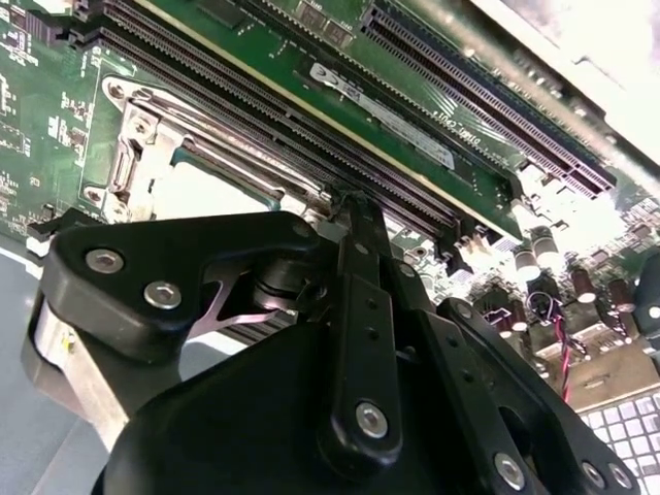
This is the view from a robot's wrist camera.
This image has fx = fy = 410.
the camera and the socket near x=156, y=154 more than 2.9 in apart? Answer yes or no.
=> yes
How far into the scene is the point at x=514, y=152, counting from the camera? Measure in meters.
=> approx. 0.131 m
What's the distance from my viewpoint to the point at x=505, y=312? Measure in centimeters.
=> approx. 16.8 cm
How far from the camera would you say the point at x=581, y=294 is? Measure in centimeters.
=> approx. 15.4 cm
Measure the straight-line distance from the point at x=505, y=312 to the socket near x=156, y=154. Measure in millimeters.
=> approx. 150 mm
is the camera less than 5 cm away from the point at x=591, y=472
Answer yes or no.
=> no
